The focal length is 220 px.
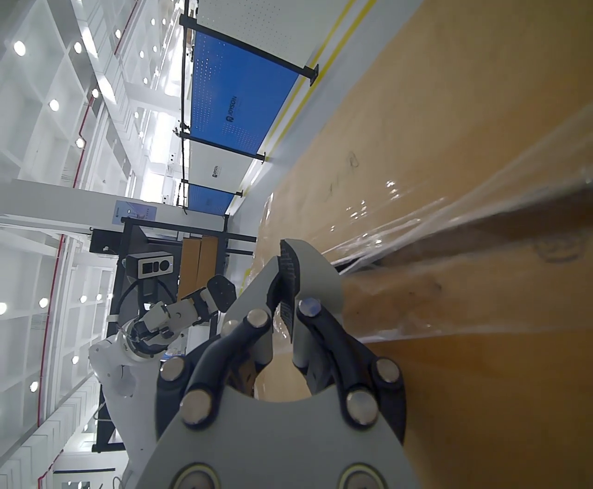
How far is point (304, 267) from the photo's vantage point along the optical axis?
94 millimetres

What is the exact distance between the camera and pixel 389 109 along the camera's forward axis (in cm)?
9.4

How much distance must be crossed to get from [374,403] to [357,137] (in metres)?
0.113

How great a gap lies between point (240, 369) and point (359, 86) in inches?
6.20

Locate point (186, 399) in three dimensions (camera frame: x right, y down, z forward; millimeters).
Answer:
(-24, 39, 56)

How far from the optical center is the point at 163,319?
0.906ft

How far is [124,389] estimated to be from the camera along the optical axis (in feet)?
1.151

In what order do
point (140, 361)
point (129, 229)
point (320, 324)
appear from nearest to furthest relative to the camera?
point (320, 324) < point (140, 361) < point (129, 229)

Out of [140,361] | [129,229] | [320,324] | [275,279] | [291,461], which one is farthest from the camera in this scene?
[129,229]

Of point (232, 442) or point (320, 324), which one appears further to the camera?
point (320, 324)

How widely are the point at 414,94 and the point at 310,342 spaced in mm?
104

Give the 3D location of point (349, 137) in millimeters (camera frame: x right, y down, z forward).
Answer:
(36, -59, 120)

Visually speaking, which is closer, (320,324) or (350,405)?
(350,405)

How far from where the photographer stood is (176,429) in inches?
2.01

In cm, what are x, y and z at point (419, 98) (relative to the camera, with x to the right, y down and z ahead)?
(5.3, -5.7, 8.1)

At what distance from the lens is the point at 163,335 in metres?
0.307

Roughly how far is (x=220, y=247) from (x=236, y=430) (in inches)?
32.69

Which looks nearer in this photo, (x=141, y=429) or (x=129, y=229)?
(x=141, y=429)

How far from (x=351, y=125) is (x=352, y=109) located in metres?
0.013

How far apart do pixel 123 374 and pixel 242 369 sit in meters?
0.402

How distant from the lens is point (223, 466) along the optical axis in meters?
0.046

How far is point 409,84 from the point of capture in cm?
8.6

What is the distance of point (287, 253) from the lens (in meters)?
0.106
